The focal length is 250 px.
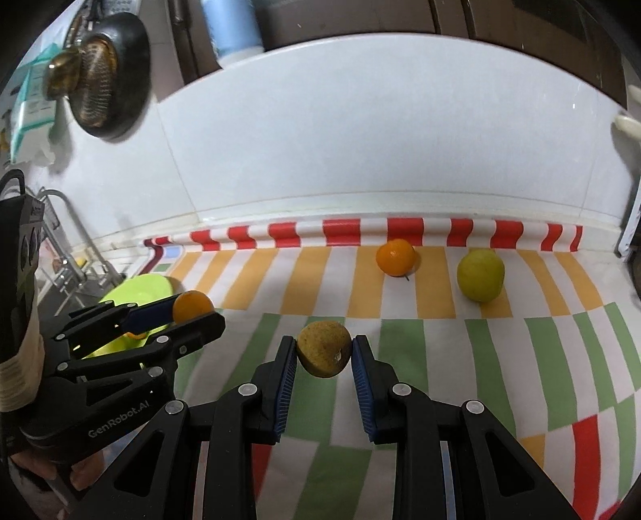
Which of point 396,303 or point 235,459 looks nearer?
point 235,459

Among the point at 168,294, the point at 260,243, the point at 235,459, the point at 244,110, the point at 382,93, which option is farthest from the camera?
the point at 260,243

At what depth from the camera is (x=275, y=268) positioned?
30.1 cm

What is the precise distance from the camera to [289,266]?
29.8 cm

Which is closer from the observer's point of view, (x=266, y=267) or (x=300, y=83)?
(x=300, y=83)

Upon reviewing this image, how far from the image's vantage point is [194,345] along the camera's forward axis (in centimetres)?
12.1

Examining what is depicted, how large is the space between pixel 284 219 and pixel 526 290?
0.983ft

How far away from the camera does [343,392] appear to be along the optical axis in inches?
6.59

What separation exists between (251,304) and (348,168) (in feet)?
0.61

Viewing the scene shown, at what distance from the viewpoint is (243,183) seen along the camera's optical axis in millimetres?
307

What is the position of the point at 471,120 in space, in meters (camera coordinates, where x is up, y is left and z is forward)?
(0.152, -0.158, 0.198)

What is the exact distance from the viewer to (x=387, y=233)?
0.923 feet

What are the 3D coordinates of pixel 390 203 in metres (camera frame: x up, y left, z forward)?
(0.067, -0.082, 0.281)

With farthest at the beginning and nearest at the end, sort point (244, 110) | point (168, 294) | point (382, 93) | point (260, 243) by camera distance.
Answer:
1. point (260, 243)
2. point (168, 294)
3. point (244, 110)
4. point (382, 93)

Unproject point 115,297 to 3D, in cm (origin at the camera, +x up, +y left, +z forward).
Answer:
(-5.4, 33.4, 29.9)

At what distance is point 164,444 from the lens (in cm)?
4.2

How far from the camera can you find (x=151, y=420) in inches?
1.98

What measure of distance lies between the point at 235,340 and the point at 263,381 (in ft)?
0.53

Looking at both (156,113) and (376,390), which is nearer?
(376,390)

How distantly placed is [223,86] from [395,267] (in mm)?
283

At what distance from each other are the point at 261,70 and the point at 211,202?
201mm

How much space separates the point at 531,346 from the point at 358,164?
25.8 cm

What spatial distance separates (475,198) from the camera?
0.25m
